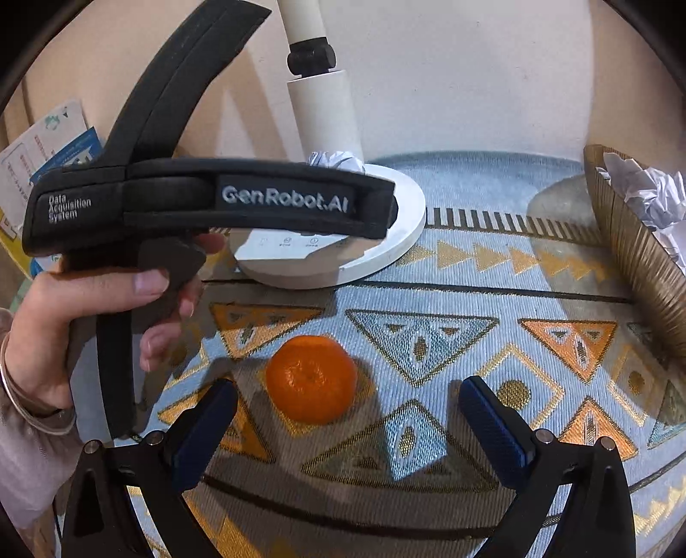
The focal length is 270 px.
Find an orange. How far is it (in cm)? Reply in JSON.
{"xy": [311, 378], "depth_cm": 9.3}
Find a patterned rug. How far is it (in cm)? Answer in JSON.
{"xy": [428, 335], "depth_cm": 13.1}
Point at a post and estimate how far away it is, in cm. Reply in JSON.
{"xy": [323, 116], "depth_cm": 15.2}
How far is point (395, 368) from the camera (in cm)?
12.3
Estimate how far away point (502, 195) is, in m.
0.199
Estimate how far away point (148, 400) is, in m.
0.124
